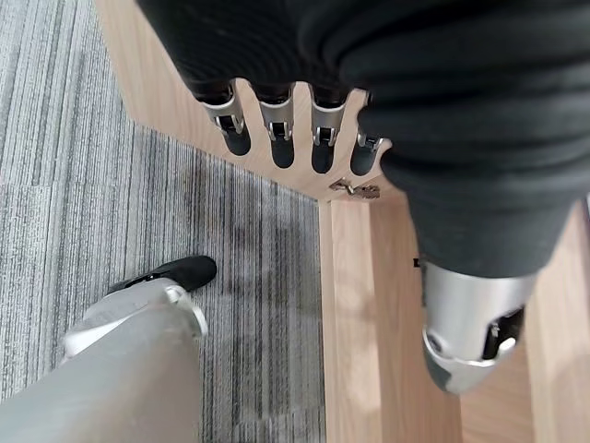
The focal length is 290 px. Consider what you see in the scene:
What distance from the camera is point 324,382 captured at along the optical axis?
0.645 metres

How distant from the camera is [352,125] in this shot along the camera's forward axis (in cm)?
39.0

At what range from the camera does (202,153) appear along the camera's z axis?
1.998ft

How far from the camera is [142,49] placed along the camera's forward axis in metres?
0.351

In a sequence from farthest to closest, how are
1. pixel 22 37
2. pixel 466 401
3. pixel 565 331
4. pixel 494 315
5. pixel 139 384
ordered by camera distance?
1. pixel 466 401
2. pixel 22 37
3. pixel 565 331
4. pixel 139 384
5. pixel 494 315

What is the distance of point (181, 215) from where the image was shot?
1.898 ft

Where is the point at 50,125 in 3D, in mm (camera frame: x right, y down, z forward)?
(-450, -199, 517)

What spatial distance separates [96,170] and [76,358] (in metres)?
0.476

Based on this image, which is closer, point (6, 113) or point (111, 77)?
point (6, 113)

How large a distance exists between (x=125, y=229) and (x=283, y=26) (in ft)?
1.908

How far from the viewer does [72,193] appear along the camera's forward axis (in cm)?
51.5

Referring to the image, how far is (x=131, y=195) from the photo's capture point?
54.9cm

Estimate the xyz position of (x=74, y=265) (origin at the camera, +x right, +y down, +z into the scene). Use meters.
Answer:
(-0.395, 0.050, 0.503)

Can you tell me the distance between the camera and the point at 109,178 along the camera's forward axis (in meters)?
0.540

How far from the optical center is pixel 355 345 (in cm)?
62.1

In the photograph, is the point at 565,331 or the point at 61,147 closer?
the point at 565,331

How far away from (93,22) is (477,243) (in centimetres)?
79.8

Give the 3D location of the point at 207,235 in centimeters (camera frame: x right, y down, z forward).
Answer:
(-19.3, -0.1, 59.4)

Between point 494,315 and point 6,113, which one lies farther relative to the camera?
point 6,113

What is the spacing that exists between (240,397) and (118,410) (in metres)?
0.505

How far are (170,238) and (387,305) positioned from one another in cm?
48.8

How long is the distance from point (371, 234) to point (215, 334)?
39.8 cm

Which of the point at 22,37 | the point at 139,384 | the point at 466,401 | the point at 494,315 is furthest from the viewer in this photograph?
the point at 466,401
